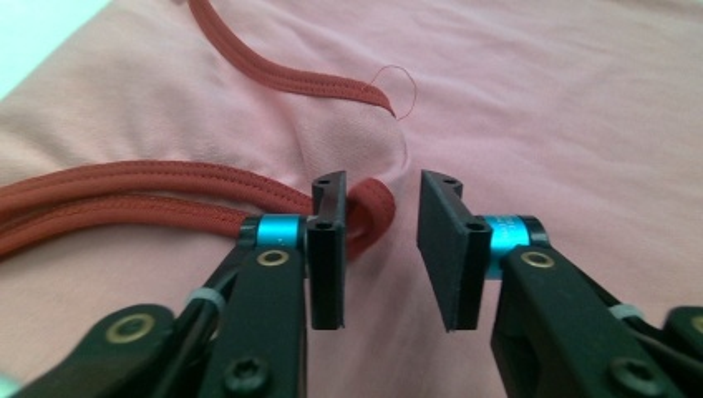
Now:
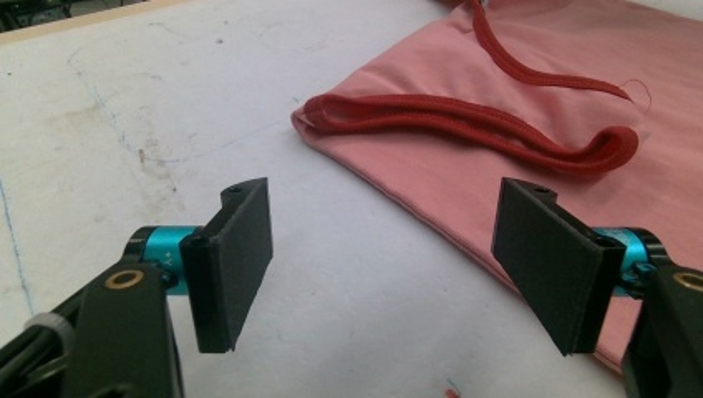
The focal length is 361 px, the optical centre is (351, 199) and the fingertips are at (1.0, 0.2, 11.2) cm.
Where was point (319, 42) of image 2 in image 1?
out of view
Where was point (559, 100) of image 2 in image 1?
[299, 120]
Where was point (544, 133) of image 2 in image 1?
[287, 179]
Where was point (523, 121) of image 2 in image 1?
[251, 174]
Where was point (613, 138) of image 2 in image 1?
[359, 206]
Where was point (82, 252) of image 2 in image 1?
out of view
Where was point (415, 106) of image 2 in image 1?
[73, 195]
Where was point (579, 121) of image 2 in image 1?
[326, 155]
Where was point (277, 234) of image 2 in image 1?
out of view
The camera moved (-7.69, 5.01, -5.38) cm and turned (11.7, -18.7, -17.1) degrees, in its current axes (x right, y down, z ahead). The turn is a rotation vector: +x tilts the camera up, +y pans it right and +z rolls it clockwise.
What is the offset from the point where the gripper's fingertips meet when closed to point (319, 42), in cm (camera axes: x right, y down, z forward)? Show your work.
In image 1: out of view, so can't triangulate
Depth by eye ≈ 26.5 cm
Right of the camera = (x - centre x) × depth / focal length = (319 - 351) × 26.5 / 361 = -2.3 cm
Down from the camera = (y - centre y) × depth / focal length = (42 - 199) × 26.5 / 361 = -11.5 cm
From the fingertips = (right, down, depth) - fingertips = (-2.3, -11.5, 26.5) - (1.0, 0.2, 11.2) = (-3.3, -11.7, 15.3) cm
Between the fingers? no
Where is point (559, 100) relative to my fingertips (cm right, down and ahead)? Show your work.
In image 1: (299, 120)
Lens distortion: small
With the camera's turn undone = (299, 120) rotated by (-11.7, 18.7, 17.1) degrees = (431, 200)
Shift in x = 431 - 559 = -128 px
Pixels from centre = 431 - 351 = 80 px
Depth = (focal length × move right - pixels from centre × move ahead) / shift = (361 × (-7.69) - 80 × (-5.38)) / (-128) = (-2776.09 - (-430.4)) / (-128) = -2345.69 / (-128) = 18.3 cm
Right of the camera = (x - centre x) × depth / focal length = (559 - 351) × 18.3 / 361 = 10.5 cm
Down from the camera = (y - centre y) × depth / focal length = (100 - 199) × 18.3 / 361 = -5.0 cm
From the fingertips = (right, down, depth) - fingertips = (10.5, -5.0, 18.3) - (1.0, 0.2, 11.2) = (9.5, -5.2, 7.1) cm
Between the fingers? no
